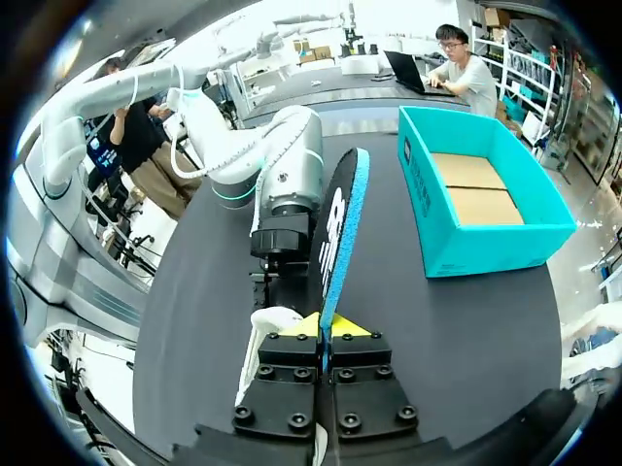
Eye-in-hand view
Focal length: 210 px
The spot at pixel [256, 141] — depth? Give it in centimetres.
29.2
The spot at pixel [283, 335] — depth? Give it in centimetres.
8.7
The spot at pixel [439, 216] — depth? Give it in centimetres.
24.5
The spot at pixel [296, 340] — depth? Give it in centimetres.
8.3
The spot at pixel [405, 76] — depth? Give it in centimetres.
84.3
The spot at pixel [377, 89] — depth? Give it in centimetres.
90.5
